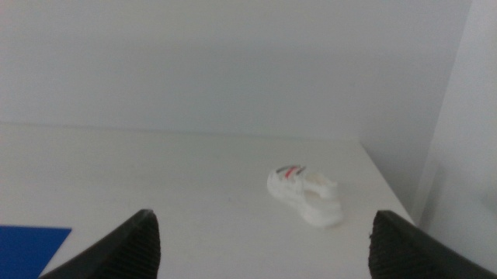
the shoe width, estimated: 6.1 cm
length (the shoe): 10.7 cm
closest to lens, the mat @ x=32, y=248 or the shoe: the mat
